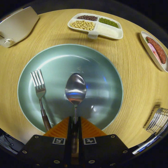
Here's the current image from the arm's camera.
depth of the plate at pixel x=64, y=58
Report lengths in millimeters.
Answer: I'd estimate 147 millimeters.
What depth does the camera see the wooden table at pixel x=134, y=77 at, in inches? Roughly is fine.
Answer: About 7 inches.
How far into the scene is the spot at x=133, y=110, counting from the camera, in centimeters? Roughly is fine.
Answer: About 16 centimeters.
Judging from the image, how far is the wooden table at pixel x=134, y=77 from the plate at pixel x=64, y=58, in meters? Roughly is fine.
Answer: Best guess: 0.18 meters.
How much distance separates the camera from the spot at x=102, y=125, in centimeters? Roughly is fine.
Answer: It's 13 centimeters away.
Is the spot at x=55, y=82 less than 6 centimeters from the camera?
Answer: no
